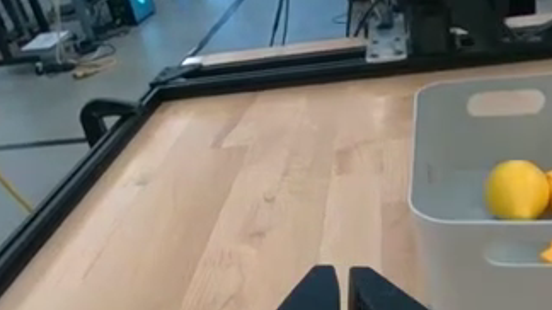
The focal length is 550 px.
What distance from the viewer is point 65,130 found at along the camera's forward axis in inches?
118.81

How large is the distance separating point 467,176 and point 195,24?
4.172 meters

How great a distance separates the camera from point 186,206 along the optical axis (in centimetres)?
50.5

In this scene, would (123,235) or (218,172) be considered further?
(218,172)

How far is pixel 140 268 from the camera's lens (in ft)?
1.425

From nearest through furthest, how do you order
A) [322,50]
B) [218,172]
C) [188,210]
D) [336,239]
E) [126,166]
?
[336,239] < [188,210] < [218,172] < [126,166] < [322,50]

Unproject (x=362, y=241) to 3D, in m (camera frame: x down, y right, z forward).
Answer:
(0.065, 0.065, 0.411)

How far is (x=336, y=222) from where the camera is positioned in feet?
1.437

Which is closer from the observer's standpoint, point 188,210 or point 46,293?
point 46,293

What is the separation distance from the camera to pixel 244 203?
0.491 m

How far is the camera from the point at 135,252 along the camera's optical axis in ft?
1.495

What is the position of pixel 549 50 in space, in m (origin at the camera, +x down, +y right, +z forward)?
(-0.121, 0.318, 0.639)

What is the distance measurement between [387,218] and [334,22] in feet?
9.888

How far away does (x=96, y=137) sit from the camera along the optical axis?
70.1 cm

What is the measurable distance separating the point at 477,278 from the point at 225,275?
0.188 meters

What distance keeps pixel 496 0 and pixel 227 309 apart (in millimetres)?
257

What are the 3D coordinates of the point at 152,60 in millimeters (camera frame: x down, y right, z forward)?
(-630, -831, 3823)

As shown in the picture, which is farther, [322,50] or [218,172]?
[322,50]

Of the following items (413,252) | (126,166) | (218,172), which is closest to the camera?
(413,252)

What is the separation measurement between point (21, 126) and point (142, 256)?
3.081 m

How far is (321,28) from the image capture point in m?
3.268

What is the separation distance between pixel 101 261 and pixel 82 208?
10.3cm

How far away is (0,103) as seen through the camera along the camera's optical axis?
367.4 centimetres
